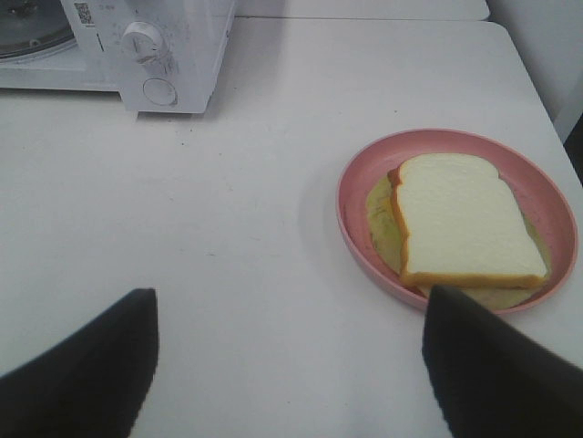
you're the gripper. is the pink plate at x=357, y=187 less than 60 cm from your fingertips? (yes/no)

Yes

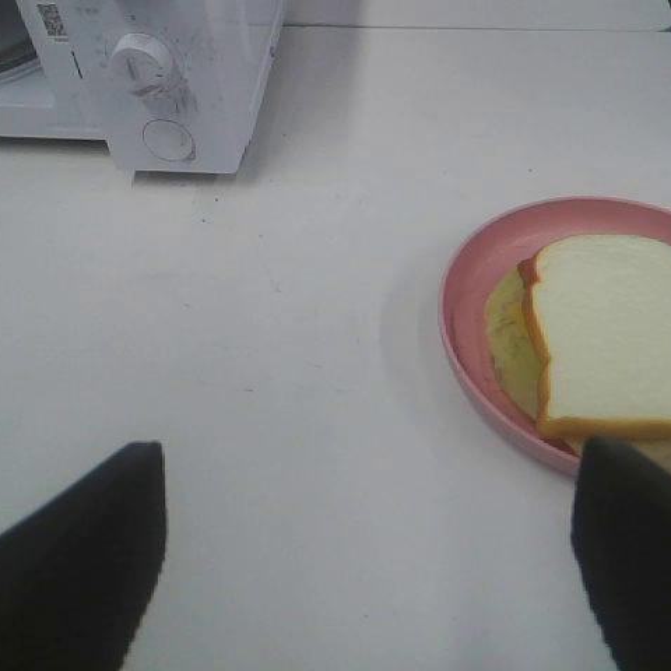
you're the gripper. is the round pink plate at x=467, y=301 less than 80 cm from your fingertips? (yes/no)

Yes

